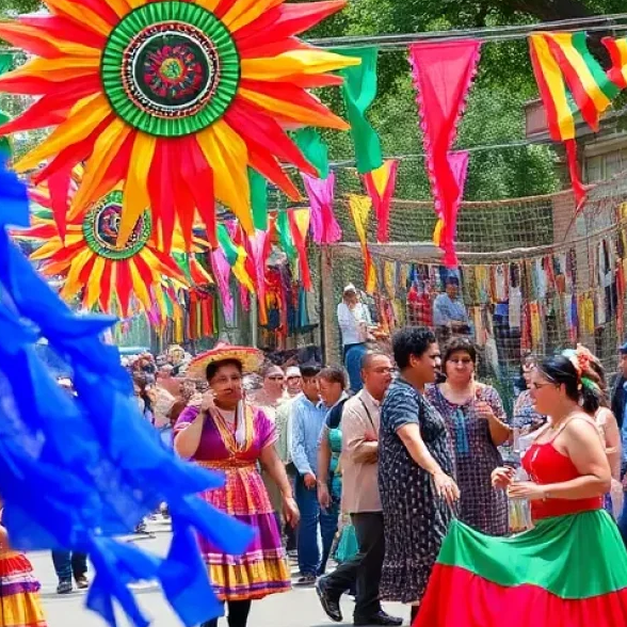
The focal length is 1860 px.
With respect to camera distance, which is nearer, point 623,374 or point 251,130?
point 251,130

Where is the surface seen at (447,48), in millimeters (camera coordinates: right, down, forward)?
(926, -1836, 12882)

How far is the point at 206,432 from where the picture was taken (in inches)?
448

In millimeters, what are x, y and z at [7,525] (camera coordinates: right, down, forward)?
(-388, 269, 2399)

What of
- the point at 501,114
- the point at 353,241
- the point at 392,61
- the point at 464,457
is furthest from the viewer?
the point at 501,114

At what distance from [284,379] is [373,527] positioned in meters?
7.44

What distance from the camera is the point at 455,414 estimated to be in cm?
1116

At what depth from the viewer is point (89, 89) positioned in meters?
7.60

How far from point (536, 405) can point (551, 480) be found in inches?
14.4

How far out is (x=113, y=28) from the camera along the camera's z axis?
24.9 ft

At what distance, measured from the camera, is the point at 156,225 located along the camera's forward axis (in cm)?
726

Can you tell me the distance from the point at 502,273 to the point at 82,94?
1491cm

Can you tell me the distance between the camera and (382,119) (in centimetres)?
4305

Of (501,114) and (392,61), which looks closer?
(392,61)

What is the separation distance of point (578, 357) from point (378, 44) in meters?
5.01

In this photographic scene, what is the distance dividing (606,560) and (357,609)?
469 cm

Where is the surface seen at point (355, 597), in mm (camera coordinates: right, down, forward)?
(285, 1923, 12629)

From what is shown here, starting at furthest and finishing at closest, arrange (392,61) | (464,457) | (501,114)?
(501,114)
(392,61)
(464,457)

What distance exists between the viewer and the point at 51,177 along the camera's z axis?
26.2 feet

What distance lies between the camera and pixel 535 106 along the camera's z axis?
32236 millimetres

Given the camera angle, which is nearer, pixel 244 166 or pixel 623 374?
pixel 244 166

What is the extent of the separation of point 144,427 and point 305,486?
1313cm

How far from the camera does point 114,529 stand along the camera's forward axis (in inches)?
95.5
